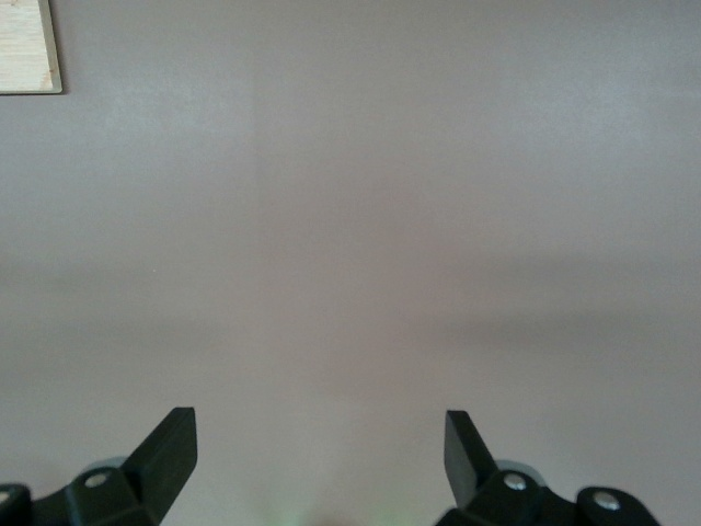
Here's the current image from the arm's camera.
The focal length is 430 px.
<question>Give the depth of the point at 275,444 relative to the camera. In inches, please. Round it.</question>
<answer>The depth is 24 inches.</answer>
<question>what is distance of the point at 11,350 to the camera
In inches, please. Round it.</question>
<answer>The depth is 23 inches.</answer>
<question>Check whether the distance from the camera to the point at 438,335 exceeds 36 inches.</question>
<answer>No.</answer>
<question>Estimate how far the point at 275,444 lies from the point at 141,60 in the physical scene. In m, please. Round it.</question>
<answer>Approximately 0.53 metres.</answer>
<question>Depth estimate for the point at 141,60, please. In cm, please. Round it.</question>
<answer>Depth: 50 centimetres.</answer>
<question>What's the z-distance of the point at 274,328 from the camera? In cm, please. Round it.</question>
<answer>About 57 centimetres.</answer>
